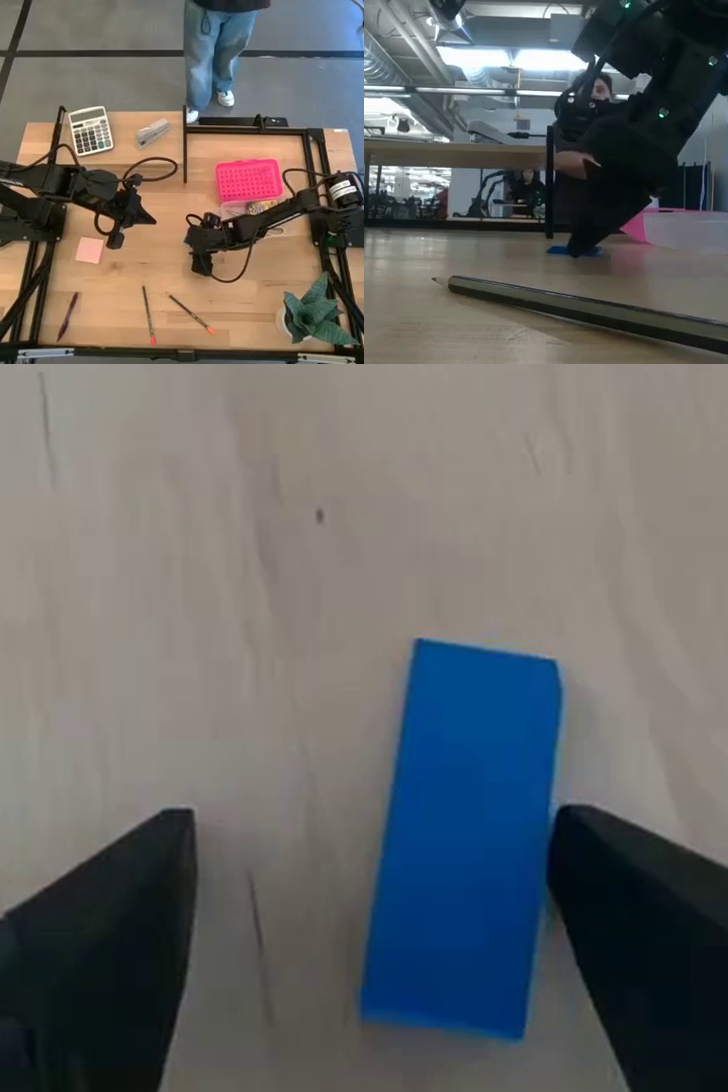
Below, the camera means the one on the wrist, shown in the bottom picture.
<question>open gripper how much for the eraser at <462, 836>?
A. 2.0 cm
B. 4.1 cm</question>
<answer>A. 2.0 cm</answer>
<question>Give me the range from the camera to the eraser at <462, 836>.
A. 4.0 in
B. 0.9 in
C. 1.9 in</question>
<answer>A. 4.0 in</answer>
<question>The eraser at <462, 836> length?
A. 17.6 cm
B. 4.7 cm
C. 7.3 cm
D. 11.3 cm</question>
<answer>B. 4.7 cm</answer>
